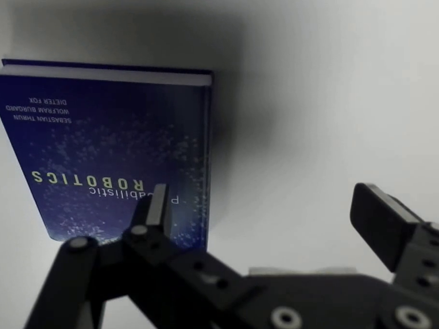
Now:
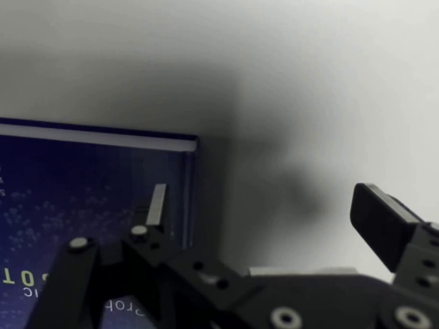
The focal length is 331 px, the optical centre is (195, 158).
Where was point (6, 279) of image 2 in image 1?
[76, 182]
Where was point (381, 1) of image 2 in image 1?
out of view
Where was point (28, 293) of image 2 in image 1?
[93, 191]
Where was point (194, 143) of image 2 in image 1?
[210, 78]
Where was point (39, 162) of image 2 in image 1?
[95, 97]
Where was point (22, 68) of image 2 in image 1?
[70, 21]
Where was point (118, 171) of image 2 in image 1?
[155, 102]
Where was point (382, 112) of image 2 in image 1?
[356, 47]
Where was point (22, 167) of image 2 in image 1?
[83, 101]
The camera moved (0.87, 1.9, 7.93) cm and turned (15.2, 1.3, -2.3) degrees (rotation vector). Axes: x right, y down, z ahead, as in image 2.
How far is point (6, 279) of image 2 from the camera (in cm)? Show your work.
Match in image 1: (76, 182)
Lens distortion: small
With the camera's turn undone = (76, 182) rotated by (-15.2, -1.3, 2.3) degrees = (58, 269)
Parallax in x = 58 − 6 = 52 px
Pixels from centre = 58 − 195 = -137 px
Depth = (focal length × move right − pixels from centre × move ahead) ÷ parallax = (331 × 0.87 − (-137) × 7.93) ÷ 52 = (287.97 − (-1086.41)) ÷ 52 = 1374.38 ÷ 52 = 26.4 cm
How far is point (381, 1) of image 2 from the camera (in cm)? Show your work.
Match in image 1: out of view, so can't triangulate
Estimated depth ≈ 19.7 cm
